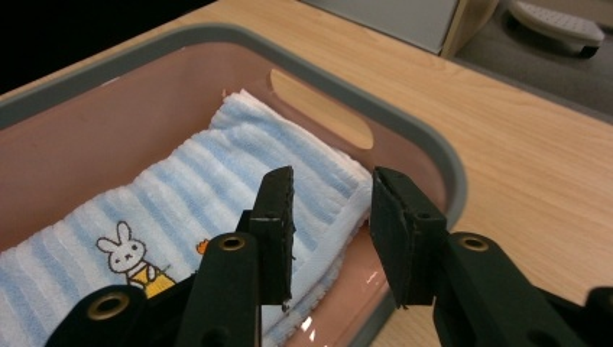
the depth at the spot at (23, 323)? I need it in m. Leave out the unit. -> 0.150
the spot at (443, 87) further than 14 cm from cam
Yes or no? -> Yes.
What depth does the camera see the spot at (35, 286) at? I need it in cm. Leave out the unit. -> 15.9
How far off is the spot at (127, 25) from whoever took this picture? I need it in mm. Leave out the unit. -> 1189
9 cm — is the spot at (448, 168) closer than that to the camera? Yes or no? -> No.
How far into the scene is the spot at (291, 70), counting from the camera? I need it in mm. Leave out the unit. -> 183
